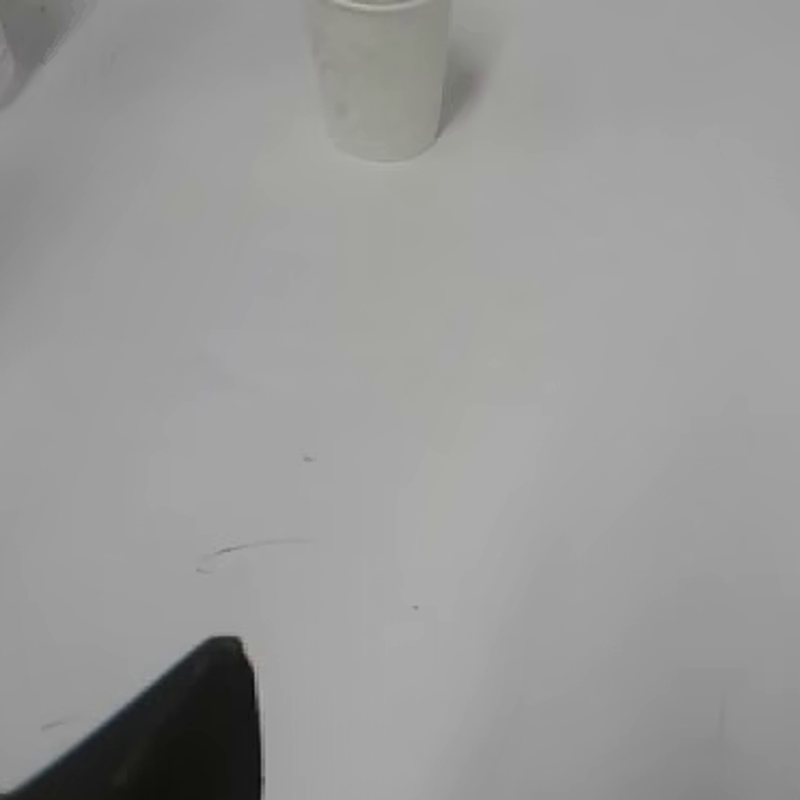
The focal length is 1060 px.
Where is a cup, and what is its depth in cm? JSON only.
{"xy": [380, 52], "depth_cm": 43.5}
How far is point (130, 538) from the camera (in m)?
0.350
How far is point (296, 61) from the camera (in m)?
0.510
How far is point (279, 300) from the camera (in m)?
0.419
